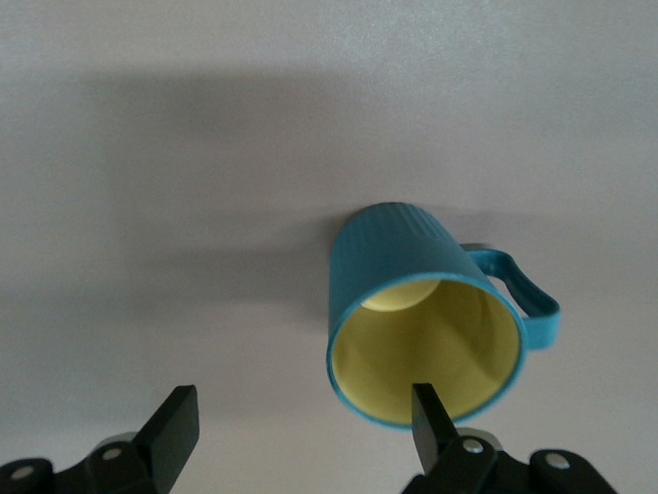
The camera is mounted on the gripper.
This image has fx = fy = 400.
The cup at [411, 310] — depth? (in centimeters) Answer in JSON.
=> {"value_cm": 25.2}
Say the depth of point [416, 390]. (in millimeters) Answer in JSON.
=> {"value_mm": 143}
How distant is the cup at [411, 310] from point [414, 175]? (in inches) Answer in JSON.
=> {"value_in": 3.3}
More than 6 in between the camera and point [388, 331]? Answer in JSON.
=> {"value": true}
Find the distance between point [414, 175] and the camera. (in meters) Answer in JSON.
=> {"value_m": 0.224}
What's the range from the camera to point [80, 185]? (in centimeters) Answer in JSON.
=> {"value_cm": 22.2}
